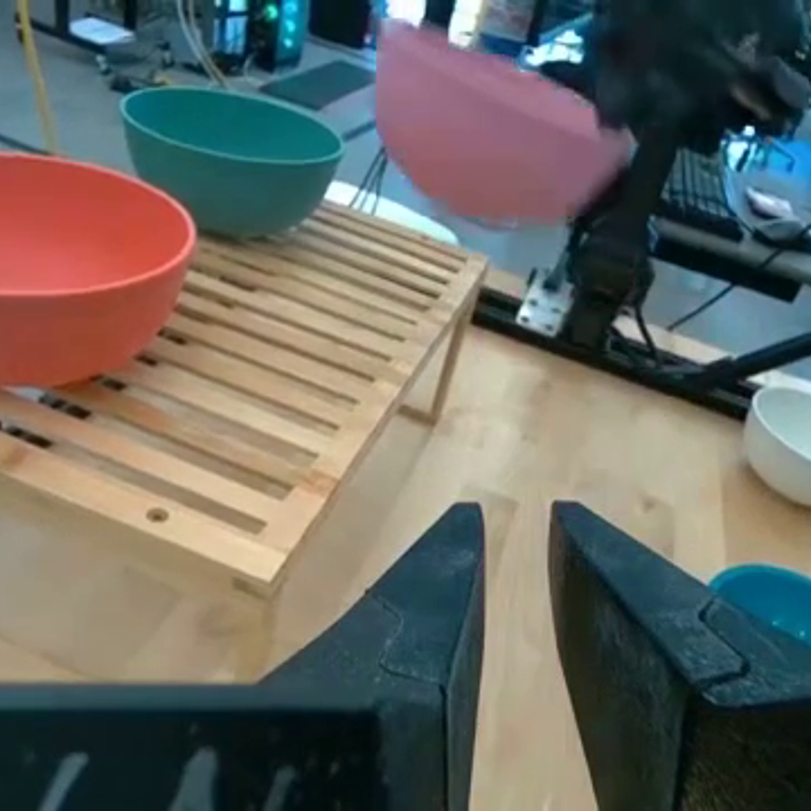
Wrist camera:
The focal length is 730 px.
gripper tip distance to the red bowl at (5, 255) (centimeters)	37.3
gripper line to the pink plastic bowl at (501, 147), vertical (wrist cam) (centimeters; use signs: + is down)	-5.6
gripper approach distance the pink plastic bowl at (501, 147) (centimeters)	31.3
